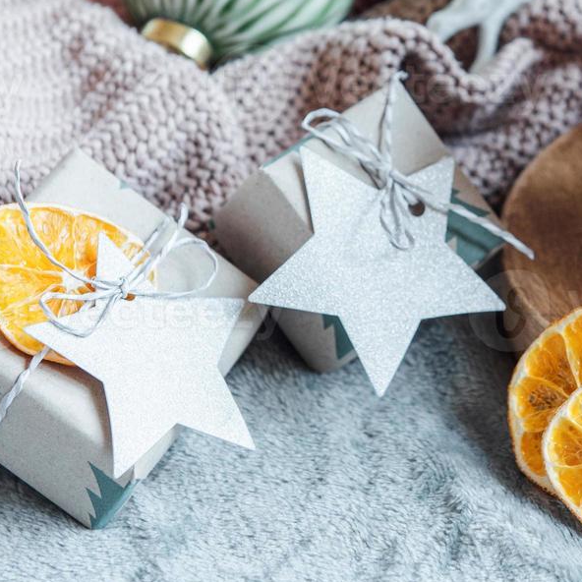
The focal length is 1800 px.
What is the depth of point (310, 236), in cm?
44.9
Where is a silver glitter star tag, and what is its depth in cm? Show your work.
Pixel: (376, 267)
Edge pixels: (308, 204), (490, 311)
Span in the image = √((490 − 308)² + (311 − 204)²) = 211 px
Actual span ≈ 5.3 cm
Depth = focal length × actual span ÷ span in the image = 1800 × 5.3 ÷ 211 = 45.2 cm
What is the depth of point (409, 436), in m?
0.451
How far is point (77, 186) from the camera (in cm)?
44.6
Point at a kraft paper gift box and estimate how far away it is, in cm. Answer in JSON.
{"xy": [50, 391], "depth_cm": 41.5}
